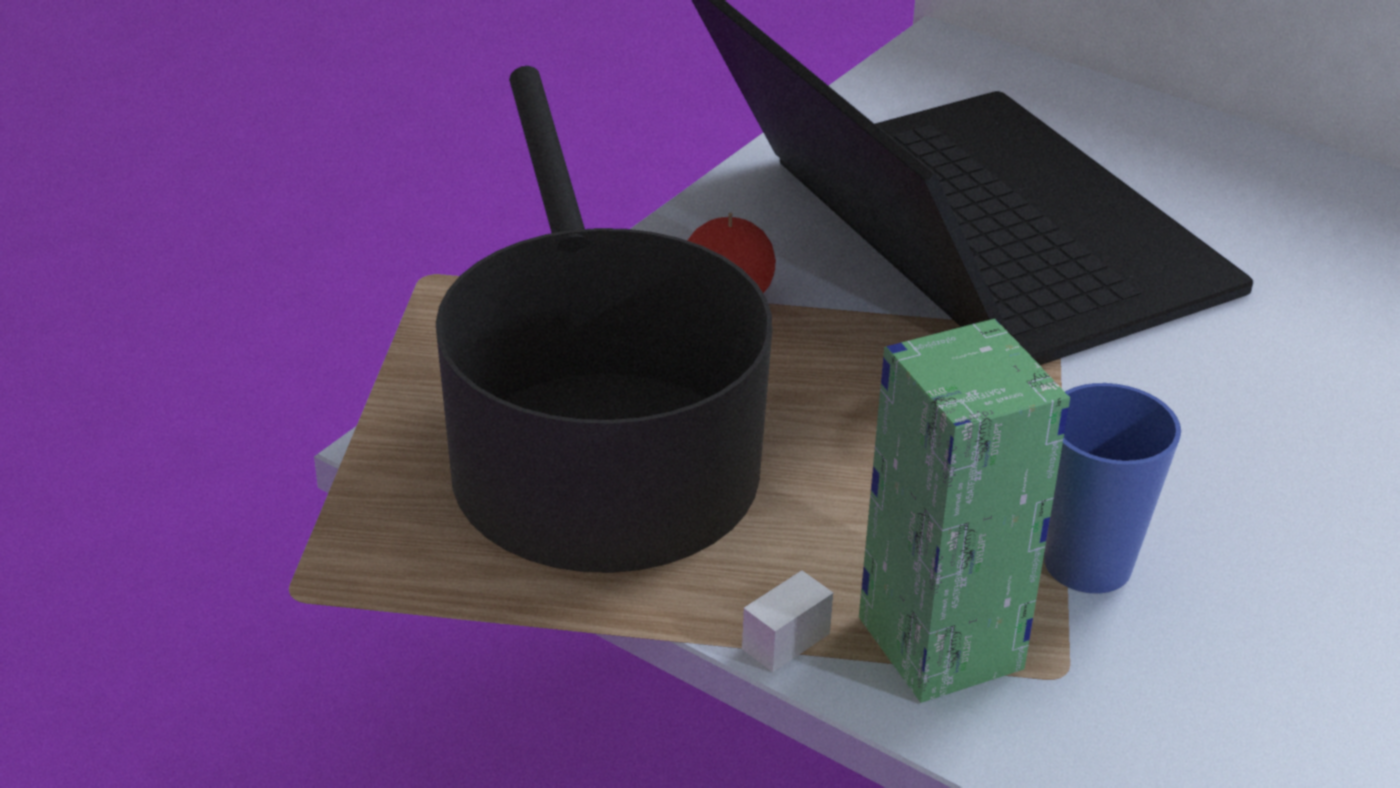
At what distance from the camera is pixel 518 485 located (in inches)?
45.74

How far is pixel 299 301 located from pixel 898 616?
5.205 feet

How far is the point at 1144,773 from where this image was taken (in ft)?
3.523

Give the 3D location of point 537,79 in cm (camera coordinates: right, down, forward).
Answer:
(-11.1, -21.5, 137.3)

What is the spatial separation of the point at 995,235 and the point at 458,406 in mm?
481

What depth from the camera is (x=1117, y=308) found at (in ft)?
4.583

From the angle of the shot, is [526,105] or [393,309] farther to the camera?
[393,309]

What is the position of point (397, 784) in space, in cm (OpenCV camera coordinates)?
(-28.9, 37.3, 192.0)

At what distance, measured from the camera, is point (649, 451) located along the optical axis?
1.135 metres

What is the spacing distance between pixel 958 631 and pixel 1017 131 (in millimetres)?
614

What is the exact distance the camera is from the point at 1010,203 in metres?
1.501

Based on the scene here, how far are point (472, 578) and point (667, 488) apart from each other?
0.425 ft

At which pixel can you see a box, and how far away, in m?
[959,506], 1.027 m

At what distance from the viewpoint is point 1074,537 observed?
115.9cm

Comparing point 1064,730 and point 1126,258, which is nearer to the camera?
point 1064,730

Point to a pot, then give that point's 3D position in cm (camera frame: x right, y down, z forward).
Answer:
(601, 361), at (-6.5, -2.2, 133.2)

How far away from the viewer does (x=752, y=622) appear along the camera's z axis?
1.121 m

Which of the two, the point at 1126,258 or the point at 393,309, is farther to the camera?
the point at 393,309

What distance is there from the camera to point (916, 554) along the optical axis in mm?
1069
